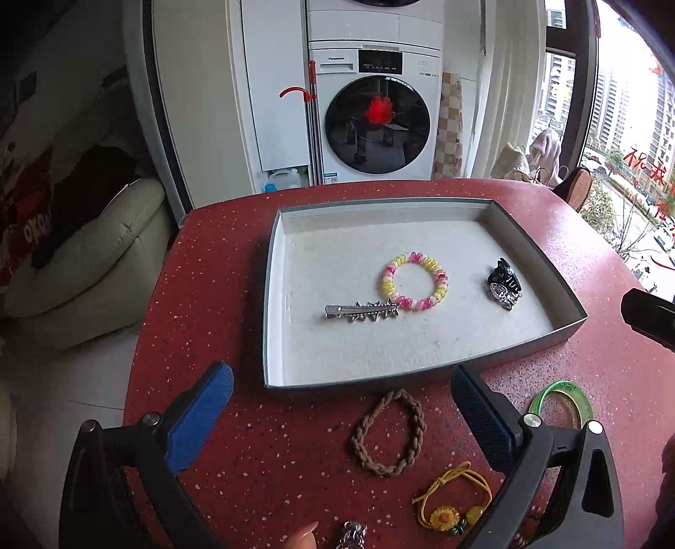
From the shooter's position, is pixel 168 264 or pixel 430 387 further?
pixel 168 264

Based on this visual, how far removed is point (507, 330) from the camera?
203 millimetres

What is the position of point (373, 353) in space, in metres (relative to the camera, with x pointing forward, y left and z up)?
(0.199, -0.026, -0.051)

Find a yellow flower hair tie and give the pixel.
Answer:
[454,503]

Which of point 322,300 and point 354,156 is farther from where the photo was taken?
point 354,156

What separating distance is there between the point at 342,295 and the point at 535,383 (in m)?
0.20

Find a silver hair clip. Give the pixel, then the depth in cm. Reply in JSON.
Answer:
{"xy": [361, 311], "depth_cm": 21.7}

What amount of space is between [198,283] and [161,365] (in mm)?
106

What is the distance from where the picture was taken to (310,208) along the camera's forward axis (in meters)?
0.29

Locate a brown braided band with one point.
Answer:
[390,433]

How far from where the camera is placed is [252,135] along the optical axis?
3.057 ft

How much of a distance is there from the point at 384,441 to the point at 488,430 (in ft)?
0.34

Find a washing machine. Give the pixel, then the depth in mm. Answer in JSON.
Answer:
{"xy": [376, 110], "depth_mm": 952}

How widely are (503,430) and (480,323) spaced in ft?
0.55

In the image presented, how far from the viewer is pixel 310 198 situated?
0.38 meters

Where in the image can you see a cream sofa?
[85, 262]

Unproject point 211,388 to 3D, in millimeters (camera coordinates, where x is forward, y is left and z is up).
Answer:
(88, 50, -39)

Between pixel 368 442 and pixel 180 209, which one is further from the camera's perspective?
pixel 180 209

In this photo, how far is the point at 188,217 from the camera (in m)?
0.37

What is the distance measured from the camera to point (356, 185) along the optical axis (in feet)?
1.32

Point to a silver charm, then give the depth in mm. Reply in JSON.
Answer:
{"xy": [504, 296], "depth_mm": 223}

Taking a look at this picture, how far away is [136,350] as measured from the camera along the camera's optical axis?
0.21 meters

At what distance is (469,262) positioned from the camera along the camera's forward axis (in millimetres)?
266
